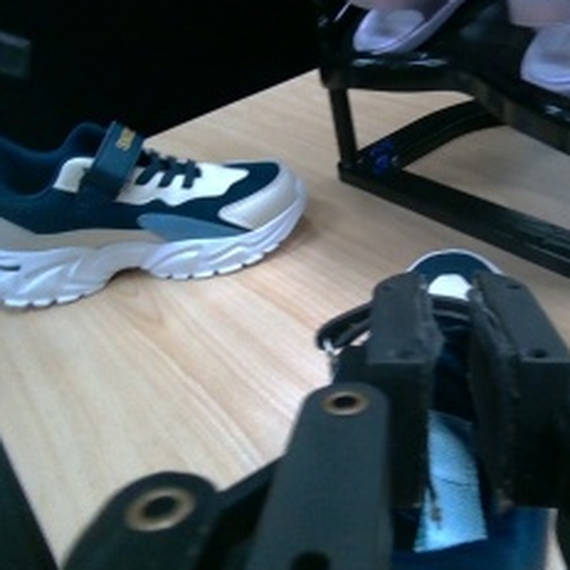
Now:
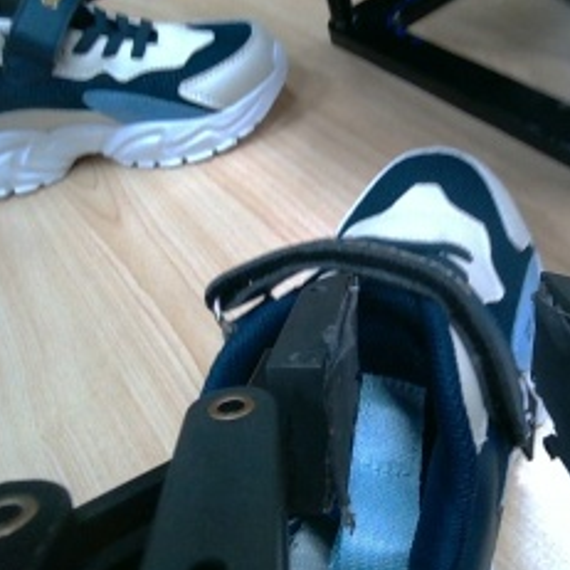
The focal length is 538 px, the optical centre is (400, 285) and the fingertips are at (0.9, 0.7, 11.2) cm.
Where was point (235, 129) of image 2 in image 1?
[263, 246]
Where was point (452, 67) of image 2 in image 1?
[446, 196]
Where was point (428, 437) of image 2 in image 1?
[478, 458]
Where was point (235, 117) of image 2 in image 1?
[264, 235]
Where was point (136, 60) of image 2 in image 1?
[186, 190]
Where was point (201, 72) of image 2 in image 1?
[238, 200]
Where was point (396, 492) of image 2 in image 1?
[462, 497]
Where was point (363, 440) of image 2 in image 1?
[432, 458]
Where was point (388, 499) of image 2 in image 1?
[458, 502]
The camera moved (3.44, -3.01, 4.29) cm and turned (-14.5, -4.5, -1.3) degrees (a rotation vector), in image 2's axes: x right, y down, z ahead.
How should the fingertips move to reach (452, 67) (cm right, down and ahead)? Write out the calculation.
Same point in image 1: (446, 196)
Lens distortion: small
With the camera's turn undone = (446, 196) rotated by (14.5, 4.5, 1.3) degrees = (498, 47)
Disparity in x = 498 − 452 = 46 px
Pixels from centre = 498 − 400 = 98 px
Depth = (focal length × move right − pixels from centre × move ahead) ÷ disparity = (538 × 3.44 − 98 × 4.29) ÷ 46 = (1850.72 − 420.42) ÷ 46 = 1430.3 ÷ 46 = 31.1 cm
Right of the camera = (x − centre x) × depth ÷ focal length = (452 − 400) × 31.1 ÷ 538 = 3.0 cm
Down from the camera = (y − centre y) × depth ÷ focal length = (67 − 285) × 31.1 ÷ 538 = -12.6 cm
From the fingertips = (right, down, depth) − fingertips = (3.0, -12.6, 31.1) − (0.9, 0.7, 11.2) = (2.1, -13.3, 19.9) cm
If I closed now, would that point be between the fingertips? no
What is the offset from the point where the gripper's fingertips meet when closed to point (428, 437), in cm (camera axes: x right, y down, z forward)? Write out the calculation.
Same point in image 1: (478, 458)
Lens distortion: small
With the camera's turn undone = (478, 458) rotated by (14.5, 4.5, 1.3) degrees = (515, 320)
Disparity in y = 320 − 437 = -117 px
Pixels from centre = 320 − 285 = 35 px
Depth = (focal length × move down − pixels from centre × move ahead) ÷ disparity = (538 × (-3.01) − 35 × 4.29) ÷ (-117) = (-1619.38 − 150.15) ÷ (-117) = -1769.53 ÷ (-117) = 15.1 cm
Right of the camera = (x − centre x) × depth ÷ focal length = (428 − 400) × 15.1 ÷ 538 = 0.8 cm
Down from the camera = (y − centre y) × depth ÷ focal length = (437 − 285) × 15.1 ÷ 538 = 4.3 cm
From the fingertips = (right, down, depth) − fingertips = (0.8, 4.3, 15.1) − (0.9, 0.7, 11.2) = (-0.1, 3.6, 3.9) cm
If I closed now, would that point be between the fingertips? no
